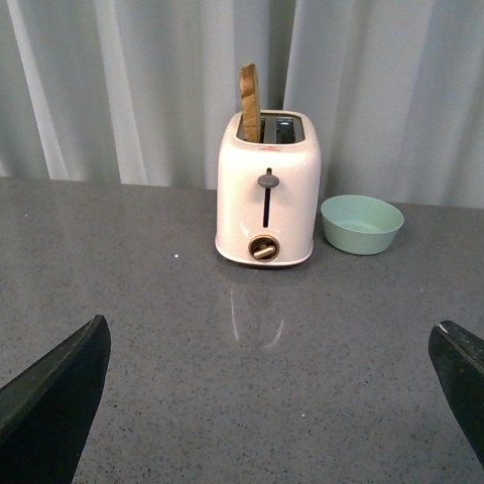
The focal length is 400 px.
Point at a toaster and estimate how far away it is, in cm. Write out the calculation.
Location: (269, 176)
Opposite edges: (218, 186), (318, 189)
Span in pixels = sqrt((318 - 218)^2 + (189 - 186)^2) = 100 px
Actual span ≈ 12.2 cm
Depth = focal length * actual span / span in pixels = 400 * 12.2 / 100 = 48.8 cm
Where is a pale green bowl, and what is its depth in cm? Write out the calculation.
Location: (364, 236)
Opposite edges: (323, 224), (402, 224)
Span in pixels = 402 - 323 = 79 px
Actual span ≈ 11.4 cm
Depth = focal length * actual span / span in pixels = 400 * 11.4 / 79 = 57.7 cm
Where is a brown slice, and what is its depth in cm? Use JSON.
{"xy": [249, 98], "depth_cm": 50.2}
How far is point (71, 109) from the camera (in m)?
0.726
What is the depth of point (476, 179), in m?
0.712
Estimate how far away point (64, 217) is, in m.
0.678
